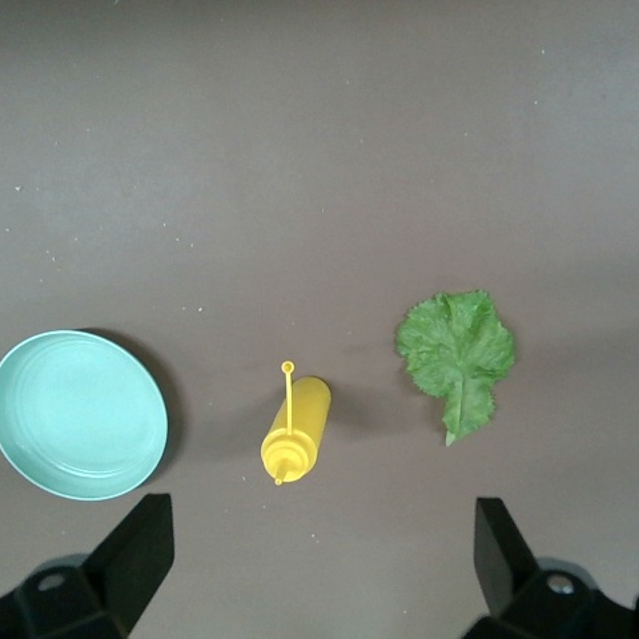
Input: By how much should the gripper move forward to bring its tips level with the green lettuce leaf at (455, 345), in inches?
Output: About 15 in along the axis.
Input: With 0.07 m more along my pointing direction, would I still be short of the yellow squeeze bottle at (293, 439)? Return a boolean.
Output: True
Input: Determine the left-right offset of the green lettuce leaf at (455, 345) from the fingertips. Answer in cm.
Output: My estimate is 11 cm right.
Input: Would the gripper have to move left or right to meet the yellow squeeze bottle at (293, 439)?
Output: Hmm, left.
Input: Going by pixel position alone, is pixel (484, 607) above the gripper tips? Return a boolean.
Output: False.
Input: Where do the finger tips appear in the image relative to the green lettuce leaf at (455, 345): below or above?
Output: The finger tips appear below the green lettuce leaf at (455, 345) in the image.
